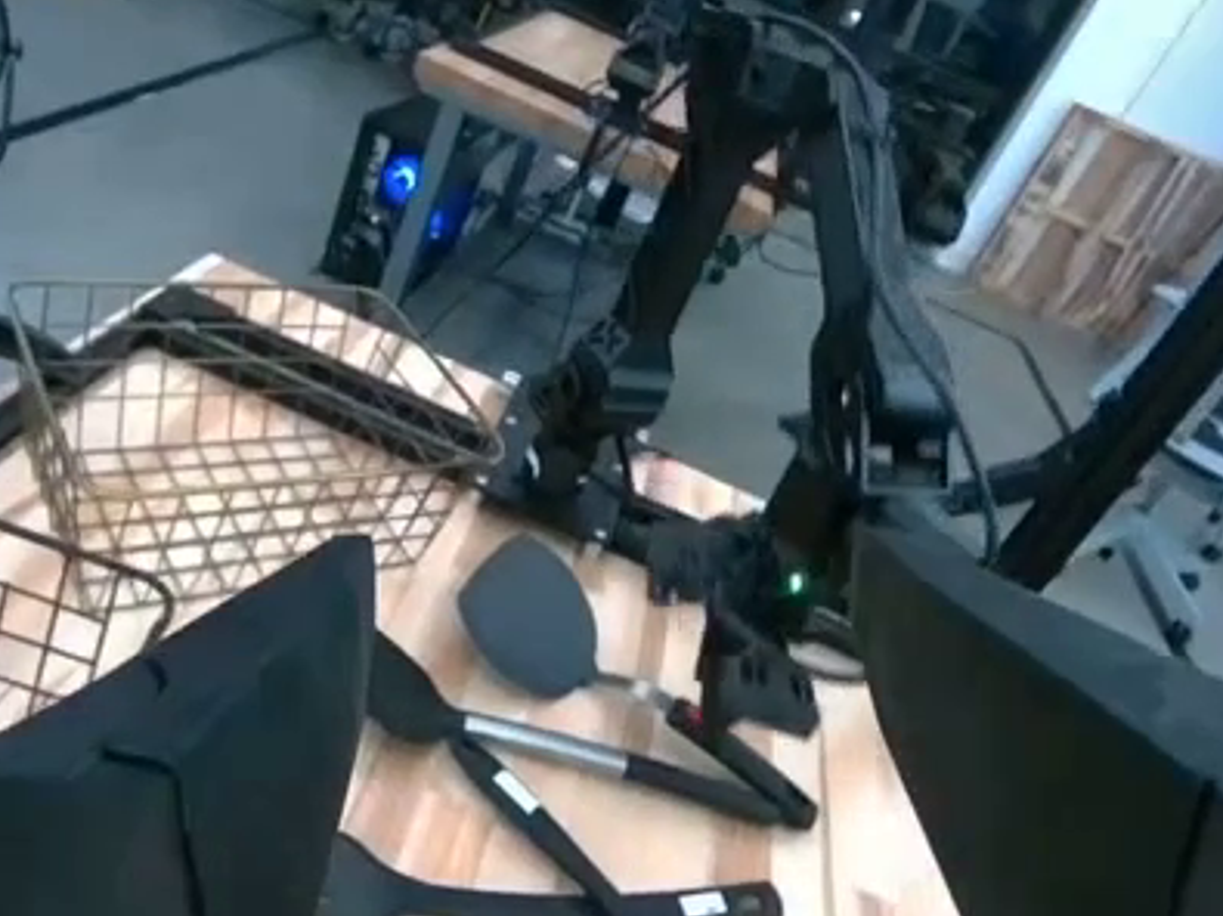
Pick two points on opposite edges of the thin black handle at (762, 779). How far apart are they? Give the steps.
Physical span ≈ 11.8 cm
Opposite edges: (673, 703), (812, 822)
Span in pixels = sqrt((812 - 673)^2 + (822 - 703)^2) = 183 px
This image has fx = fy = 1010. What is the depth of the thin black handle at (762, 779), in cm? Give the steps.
Depth = focal length * physical span / span in pixels = 1010 * 11.8 / 183 = 65.1 cm
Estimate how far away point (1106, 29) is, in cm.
492.7
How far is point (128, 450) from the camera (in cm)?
74.2
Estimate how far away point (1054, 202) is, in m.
5.409
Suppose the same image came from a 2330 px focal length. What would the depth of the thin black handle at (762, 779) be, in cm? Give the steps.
Depth = focal length * physical span / span in pixels = 2330 * 11.8 / 183 = 150.2 cm
